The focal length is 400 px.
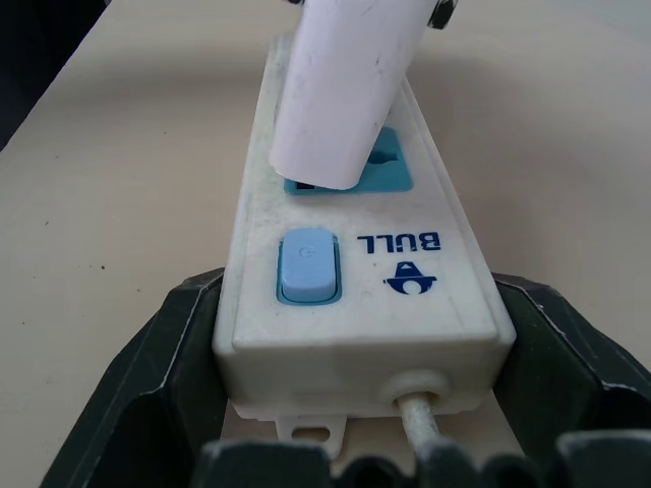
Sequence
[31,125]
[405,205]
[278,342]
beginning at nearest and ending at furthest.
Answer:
[278,342]
[405,205]
[31,125]

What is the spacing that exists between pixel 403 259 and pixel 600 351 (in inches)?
1.43

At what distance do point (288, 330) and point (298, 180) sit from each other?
36 millimetres

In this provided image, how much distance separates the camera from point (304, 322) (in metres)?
0.07

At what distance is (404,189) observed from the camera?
9.7 centimetres

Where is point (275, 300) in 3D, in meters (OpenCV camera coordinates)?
(-0.009, 0.011, 0.076)

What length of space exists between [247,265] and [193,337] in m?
0.02

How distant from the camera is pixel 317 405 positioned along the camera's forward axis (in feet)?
0.26

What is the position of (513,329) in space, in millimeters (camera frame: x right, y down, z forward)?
(35, 16, 72)

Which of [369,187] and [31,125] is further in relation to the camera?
[31,125]

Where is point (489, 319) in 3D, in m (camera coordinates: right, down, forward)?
(0.031, 0.014, 0.072)

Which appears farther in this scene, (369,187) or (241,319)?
(369,187)

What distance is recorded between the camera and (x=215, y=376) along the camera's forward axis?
74 mm

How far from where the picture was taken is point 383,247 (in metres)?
0.09

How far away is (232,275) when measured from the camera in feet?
0.27

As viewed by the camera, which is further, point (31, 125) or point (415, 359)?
point (31, 125)

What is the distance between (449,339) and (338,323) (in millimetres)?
20

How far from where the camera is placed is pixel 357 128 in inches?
3.32

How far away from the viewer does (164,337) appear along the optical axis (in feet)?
0.22

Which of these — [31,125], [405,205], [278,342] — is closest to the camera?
[278,342]

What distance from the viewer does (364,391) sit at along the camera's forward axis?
78 millimetres
